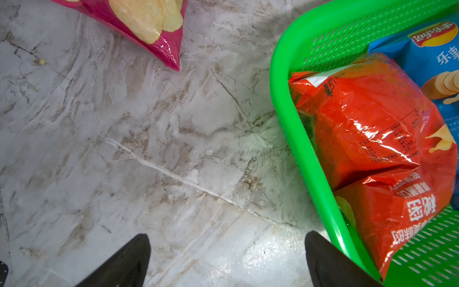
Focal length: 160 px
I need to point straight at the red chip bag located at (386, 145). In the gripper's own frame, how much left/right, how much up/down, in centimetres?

13.8 cm right, then 2.9 cm up.

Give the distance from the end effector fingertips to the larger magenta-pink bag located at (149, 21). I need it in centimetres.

22.0 cm.

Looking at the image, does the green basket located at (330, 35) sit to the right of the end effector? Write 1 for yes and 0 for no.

1

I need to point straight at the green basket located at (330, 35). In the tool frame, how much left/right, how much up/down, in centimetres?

10.6 cm right, then 11.1 cm up.

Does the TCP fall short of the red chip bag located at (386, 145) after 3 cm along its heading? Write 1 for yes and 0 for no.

1

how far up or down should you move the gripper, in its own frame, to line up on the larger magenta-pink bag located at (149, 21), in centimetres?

12.6 cm up.

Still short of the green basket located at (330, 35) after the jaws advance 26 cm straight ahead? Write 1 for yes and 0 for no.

0

